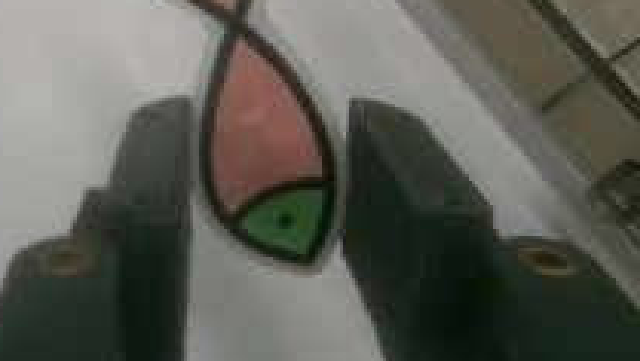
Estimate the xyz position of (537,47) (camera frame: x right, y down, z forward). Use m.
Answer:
(0.048, -0.030, 0.155)

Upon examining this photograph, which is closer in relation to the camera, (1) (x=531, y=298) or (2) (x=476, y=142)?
(1) (x=531, y=298)

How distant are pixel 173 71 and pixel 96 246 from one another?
9.7 centimetres

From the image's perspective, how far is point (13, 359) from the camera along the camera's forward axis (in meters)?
0.054

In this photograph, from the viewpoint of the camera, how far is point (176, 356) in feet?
0.248

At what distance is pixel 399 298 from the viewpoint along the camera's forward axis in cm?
8.1

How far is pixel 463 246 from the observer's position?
0.076 m

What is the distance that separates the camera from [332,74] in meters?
0.165

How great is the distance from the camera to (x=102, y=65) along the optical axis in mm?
158

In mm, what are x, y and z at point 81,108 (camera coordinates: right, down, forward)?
(-58, -17, 155)

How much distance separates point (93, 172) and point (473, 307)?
103 mm

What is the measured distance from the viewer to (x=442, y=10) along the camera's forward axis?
17.2 cm

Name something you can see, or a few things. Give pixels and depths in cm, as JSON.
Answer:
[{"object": "fish-shaped cutout", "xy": [258, 114], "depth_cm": 9.5}]

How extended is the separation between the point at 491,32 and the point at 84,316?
0.428 ft

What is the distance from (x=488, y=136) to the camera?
166 millimetres

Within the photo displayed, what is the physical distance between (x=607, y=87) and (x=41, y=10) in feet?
0.429

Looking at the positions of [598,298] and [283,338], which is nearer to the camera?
[598,298]

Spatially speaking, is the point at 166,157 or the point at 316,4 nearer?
the point at 166,157
